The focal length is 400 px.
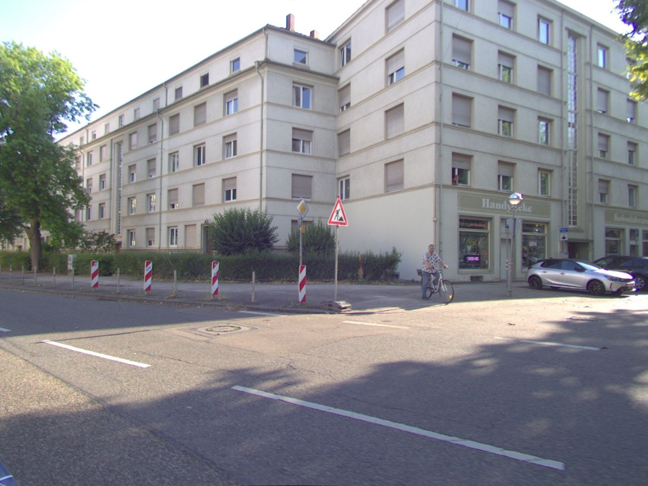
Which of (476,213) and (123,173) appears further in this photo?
(123,173)

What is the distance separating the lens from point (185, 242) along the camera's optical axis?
3115 centimetres

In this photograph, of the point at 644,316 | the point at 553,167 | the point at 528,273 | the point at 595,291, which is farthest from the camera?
the point at 553,167

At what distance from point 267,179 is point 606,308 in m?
18.7

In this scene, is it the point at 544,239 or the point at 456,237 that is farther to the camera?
the point at 544,239

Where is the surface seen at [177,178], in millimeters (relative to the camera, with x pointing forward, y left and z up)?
(31858, 11856, 5067)

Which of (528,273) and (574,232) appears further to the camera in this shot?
(574,232)

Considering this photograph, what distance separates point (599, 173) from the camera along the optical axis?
92.6 feet

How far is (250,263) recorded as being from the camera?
62.0 ft

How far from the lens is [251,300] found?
12.7 m

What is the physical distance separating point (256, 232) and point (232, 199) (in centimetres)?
768

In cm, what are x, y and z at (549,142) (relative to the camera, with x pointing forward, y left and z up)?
(2588, -1373, 598)

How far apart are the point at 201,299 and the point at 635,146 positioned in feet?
109

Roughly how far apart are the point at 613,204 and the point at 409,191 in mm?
16687

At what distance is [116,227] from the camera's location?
39.6 m

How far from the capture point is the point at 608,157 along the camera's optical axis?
29.2 metres

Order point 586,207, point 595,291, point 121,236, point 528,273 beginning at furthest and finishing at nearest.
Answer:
point 121,236 > point 586,207 > point 528,273 > point 595,291

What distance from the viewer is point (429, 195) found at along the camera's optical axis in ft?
67.7

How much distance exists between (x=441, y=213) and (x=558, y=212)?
9.88 m

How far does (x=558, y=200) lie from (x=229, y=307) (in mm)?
22587

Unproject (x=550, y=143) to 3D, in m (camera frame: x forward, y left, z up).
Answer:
(25.87, -13.74, 5.89)

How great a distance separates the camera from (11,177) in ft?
91.0

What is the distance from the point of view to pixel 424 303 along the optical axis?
506 inches
